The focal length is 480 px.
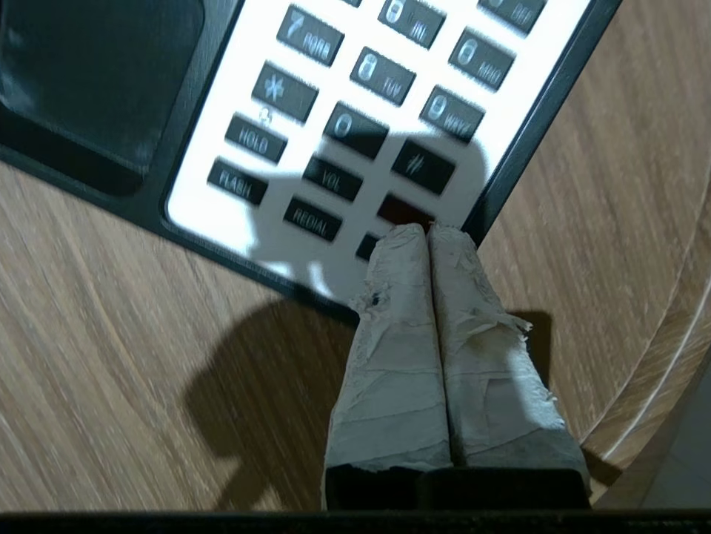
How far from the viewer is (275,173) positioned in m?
0.13

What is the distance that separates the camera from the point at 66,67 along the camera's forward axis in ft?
0.42

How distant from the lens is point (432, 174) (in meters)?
0.12

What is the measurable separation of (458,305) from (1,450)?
176 mm

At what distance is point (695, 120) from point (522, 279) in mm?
84

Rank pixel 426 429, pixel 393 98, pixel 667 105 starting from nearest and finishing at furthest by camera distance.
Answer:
pixel 426 429 → pixel 393 98 → pixel 667 105

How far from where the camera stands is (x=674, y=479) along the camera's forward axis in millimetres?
801

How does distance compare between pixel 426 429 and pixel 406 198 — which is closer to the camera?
pixel 426 429

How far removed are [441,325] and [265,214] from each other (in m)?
0.06

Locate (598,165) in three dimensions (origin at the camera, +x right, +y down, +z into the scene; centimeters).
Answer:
(8.7, -3.6, 16.5)

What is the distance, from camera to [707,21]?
0.16 metres

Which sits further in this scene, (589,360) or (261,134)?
(589,360)

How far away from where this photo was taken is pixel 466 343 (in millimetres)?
84

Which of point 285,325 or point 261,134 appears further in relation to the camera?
point 285,325

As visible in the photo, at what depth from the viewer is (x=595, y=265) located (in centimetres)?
17.1

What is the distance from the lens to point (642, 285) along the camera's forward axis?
17.2cm

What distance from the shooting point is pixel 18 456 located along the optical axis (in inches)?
6.87

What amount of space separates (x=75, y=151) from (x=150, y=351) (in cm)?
7.1

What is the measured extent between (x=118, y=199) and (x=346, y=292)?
0.214ft

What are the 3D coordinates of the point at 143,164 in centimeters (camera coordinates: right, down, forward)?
(-5.9, -2.8, 13.6)

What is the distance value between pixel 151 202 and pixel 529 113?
10.2 cm

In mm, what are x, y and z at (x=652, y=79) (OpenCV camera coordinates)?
(104, -66, 160)

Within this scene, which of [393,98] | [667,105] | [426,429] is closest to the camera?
[426,429]
